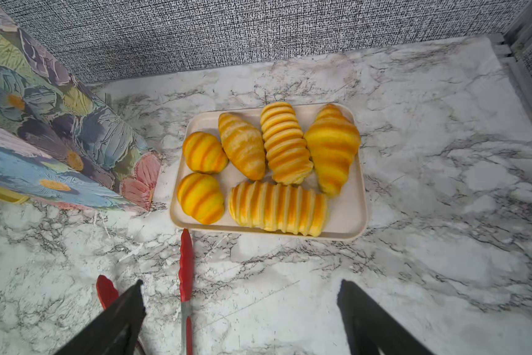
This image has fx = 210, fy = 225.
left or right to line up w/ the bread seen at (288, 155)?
Right.
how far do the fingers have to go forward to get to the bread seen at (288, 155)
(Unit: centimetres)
23.6 cm.
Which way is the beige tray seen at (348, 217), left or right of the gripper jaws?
Right.
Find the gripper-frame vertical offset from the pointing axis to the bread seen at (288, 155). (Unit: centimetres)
Down 2.1 cm.
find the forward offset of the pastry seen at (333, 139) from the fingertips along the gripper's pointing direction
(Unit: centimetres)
23.4 cm.
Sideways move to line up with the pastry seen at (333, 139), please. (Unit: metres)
Right 0.133 m.
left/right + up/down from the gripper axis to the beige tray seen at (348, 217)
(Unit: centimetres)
Right 15.4 cm / down 9.2 cm.
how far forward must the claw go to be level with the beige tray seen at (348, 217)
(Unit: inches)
7.3 in.
